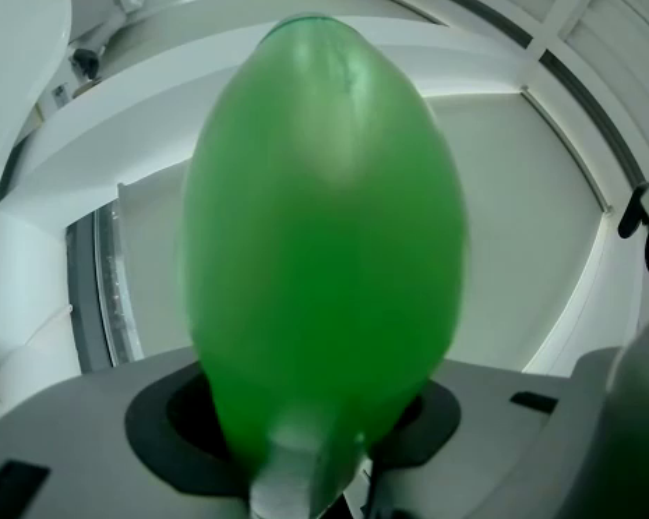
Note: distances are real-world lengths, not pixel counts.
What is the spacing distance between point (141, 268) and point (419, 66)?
0.902 metres

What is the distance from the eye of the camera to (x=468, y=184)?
1.583 feet

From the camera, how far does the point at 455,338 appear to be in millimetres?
376

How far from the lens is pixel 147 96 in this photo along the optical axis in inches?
9.65

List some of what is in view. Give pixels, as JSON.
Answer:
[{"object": "bottle", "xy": [321, 232]}]

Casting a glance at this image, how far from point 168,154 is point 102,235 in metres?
0.474

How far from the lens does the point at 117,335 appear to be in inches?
18.02

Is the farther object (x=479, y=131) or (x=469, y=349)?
(x=479, y=131)

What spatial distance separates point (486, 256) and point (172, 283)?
0.663m

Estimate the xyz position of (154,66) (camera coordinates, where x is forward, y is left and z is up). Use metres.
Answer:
(0.252, 0.356, 0.417)

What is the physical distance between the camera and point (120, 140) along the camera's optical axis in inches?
10.88

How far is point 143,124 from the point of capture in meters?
0.284

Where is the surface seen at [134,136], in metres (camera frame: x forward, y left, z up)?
(0.290, 0.394, 0.257)

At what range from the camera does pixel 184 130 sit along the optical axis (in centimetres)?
35.3

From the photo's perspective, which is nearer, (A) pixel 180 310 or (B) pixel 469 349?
(A) pixel 180 310

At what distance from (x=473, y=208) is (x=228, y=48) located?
664mm

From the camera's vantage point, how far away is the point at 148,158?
35.5 cm

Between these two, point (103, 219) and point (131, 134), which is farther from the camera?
point (103, 219)
